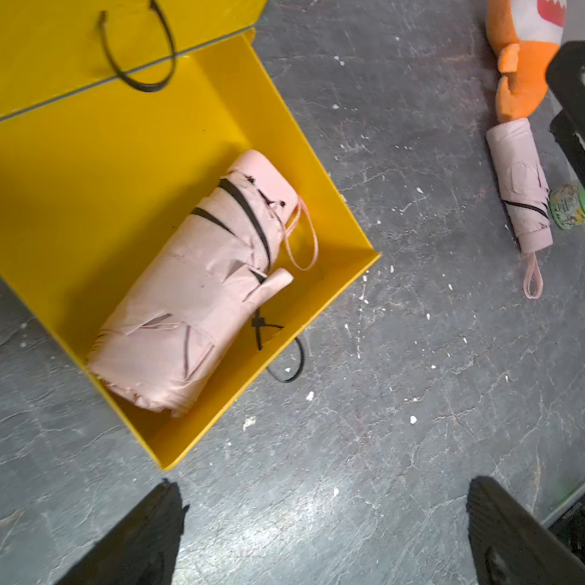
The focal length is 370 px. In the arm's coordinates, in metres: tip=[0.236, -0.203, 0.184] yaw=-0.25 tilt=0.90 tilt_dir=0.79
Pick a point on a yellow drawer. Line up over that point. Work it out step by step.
Yellow drawer: pixel (70, 187)
Where the gripper would land: (182, 447)
Error right in the picture ≈ -0.081 m
Error up in the picture ≈ 0.143 m
Picture right, in the arm's axes = (cos(yaw), sin(yaw)) = (cos(-0.25), sin(-0.25)) = (0.969, -0.247)
Picture up, in the arm's axes = (-sin(yaw), cos(yaw)) = (0.247, 0.969)
Move = error right × picture right + error up × picture up = -0.081 × (0.969, -0.247) + 0.143 × (0.247, 0.969) = (-0.043, 0.159) m
Target = tip + move = (0.236, -0.203) + (-0.043, 0.159) = (0.193, -0.044) m
Length of the move = √((-0.043)² + 0.159²) = 0.165 m
Lined up before the move (within 0.02 m)? 0.165 ≥ 0.02, so no
